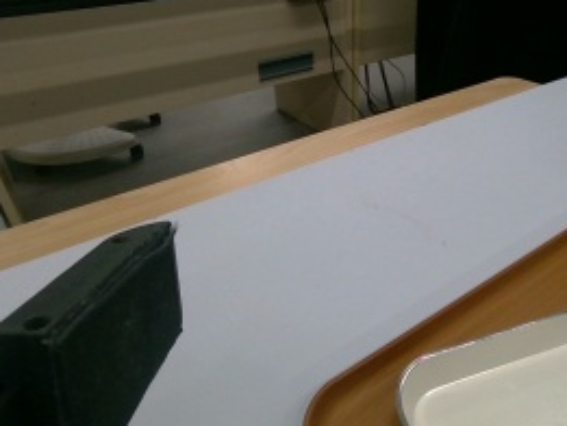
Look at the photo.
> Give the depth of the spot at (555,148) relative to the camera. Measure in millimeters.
446 mm
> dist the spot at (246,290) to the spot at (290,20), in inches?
52.3 in
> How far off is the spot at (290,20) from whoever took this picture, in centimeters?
147.0 cm
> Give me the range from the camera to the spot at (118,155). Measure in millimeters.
1893 mm
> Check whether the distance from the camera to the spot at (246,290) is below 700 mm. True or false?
True
